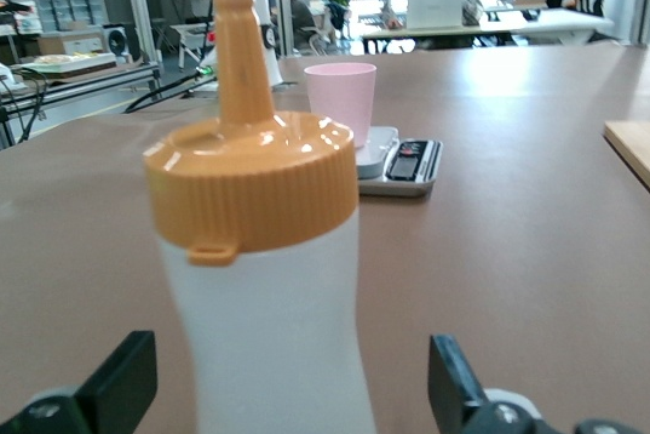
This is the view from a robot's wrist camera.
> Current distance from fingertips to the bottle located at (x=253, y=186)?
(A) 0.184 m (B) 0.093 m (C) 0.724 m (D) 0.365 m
(B)
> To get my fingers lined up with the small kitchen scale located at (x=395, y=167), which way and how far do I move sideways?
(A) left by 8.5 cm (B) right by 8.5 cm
(B)
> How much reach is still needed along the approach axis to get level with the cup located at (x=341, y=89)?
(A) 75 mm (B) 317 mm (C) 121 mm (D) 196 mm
(B)
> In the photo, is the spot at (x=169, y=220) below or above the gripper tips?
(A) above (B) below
(A)
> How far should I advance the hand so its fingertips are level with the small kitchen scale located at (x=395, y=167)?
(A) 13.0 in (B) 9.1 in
(A)
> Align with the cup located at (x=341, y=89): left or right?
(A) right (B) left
(A)
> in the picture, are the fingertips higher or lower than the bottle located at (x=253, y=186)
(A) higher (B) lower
(B)
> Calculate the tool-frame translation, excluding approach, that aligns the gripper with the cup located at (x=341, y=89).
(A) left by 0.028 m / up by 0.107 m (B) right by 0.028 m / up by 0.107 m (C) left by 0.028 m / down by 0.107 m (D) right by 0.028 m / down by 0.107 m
(B)
